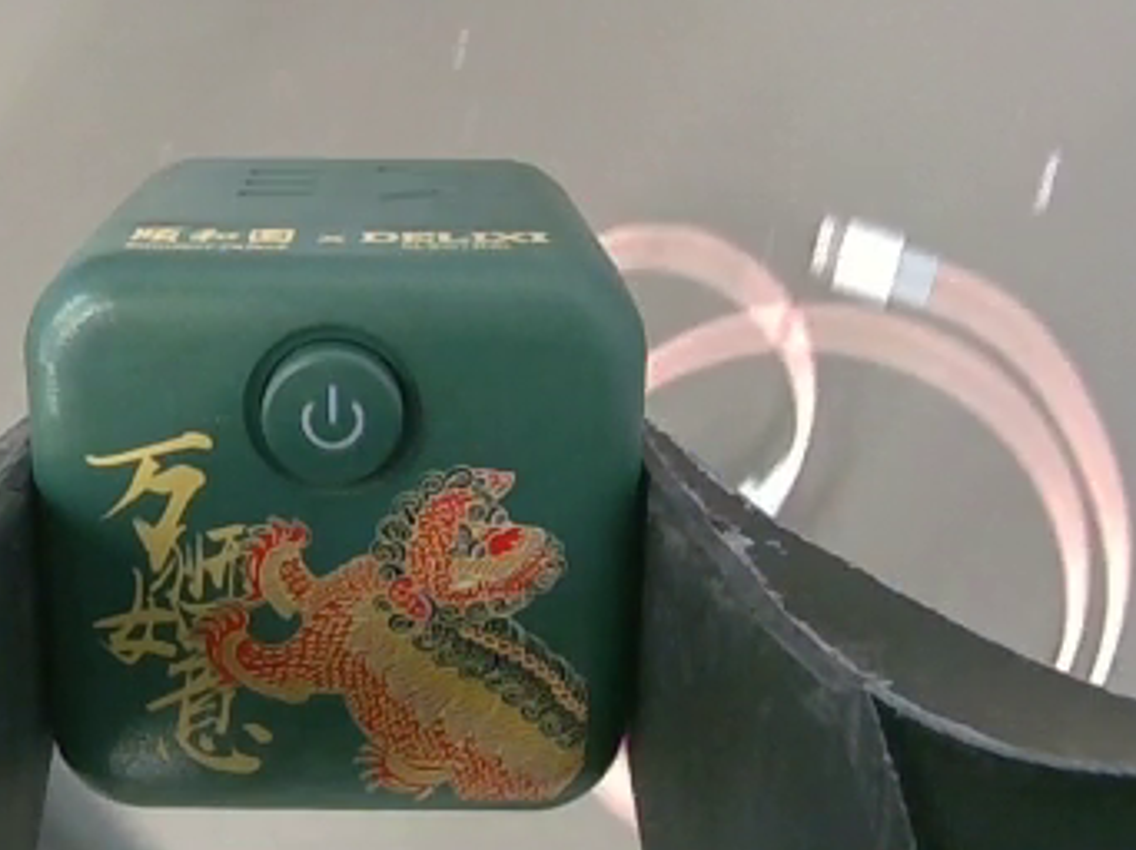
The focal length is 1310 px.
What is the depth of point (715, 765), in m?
0.101
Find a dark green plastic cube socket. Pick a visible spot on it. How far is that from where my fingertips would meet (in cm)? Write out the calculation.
Where the fingertips would meet: at (346, 443), depth ≈ 14.9 cm
Dark green plastic cube socket: at (337, 390), depth ≈ 11.4 cm
Ahead = object depth - fingertip depth = 11.4 - 14.9 = -3.5 cm
Right of the fingertips ≈ 0.0 cm
Down from the fingertips ≈ -0.9 cm
Total distance = √(ahead² + right² + down²) = √((-3.5)² + 0.0² + (-0.9)²) = 3.6 cm
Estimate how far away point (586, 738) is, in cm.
12.3
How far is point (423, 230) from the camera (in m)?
0.125
